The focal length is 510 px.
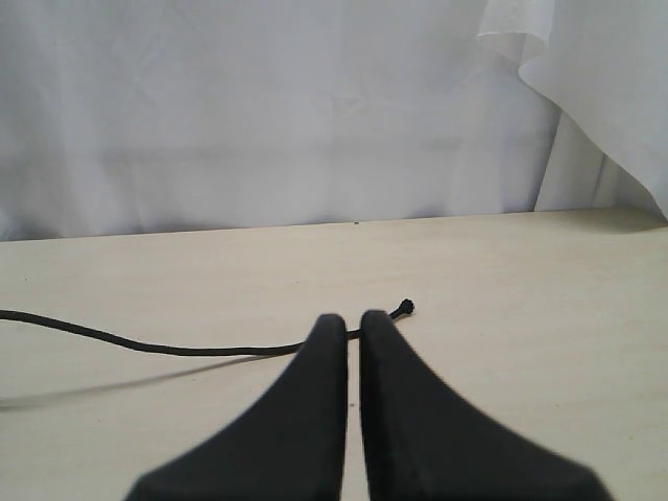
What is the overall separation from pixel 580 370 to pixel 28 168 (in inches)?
26.84

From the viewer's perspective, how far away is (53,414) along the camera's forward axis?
407 millimetres

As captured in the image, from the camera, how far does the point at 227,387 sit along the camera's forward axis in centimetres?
43.7

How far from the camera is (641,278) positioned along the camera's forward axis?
2.004ft

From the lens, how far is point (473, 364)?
464mm

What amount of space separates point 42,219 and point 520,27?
653 millimetres

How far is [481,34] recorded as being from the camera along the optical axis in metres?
0.621

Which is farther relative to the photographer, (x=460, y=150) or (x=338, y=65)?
(x=460, y=150)

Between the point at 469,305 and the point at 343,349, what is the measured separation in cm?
48.1

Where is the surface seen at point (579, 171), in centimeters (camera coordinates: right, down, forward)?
(37.1, -8.8, 77.9)

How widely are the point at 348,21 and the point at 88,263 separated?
0.440 meters

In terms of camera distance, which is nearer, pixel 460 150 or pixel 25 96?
pixel 25 96

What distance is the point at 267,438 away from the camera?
66 millimetres

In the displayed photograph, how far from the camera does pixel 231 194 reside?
2.374 ft

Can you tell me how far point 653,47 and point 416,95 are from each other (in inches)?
11.41

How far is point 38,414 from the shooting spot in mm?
407

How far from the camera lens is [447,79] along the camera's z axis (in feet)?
2.281

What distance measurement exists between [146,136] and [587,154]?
0.626 metres

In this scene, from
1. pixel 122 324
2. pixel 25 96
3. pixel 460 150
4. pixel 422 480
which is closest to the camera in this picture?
pixel 422 480

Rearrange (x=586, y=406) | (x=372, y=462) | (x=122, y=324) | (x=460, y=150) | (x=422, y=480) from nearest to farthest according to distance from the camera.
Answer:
(x=422, y=480), (x=372, y=462), (x=586, y=406), (x=122, y=324), (x=460, y=150)

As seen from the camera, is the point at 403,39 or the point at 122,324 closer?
the point at 122,324

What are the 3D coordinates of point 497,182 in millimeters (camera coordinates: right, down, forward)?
(246, -72, 773)

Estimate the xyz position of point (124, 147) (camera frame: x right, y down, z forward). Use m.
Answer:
(-0.274, -0.108, 0.680)
